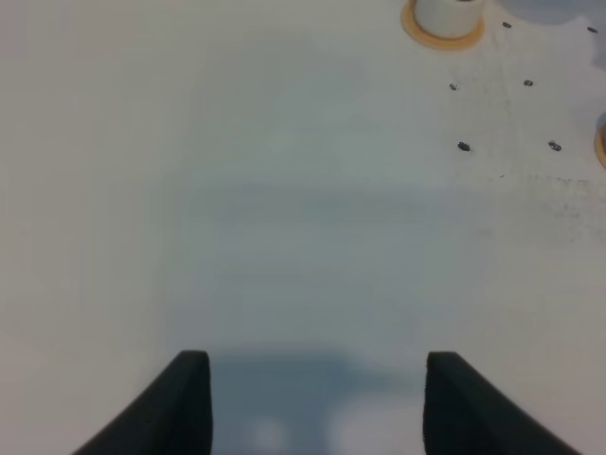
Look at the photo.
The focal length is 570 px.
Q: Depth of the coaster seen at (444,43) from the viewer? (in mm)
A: Approximately 473 mm
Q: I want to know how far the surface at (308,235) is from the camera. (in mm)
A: Approximately 362 mm
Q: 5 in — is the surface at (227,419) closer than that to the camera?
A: Nope
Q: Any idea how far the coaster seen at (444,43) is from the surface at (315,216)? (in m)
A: Approximately 0.206 m
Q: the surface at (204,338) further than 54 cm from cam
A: Nope
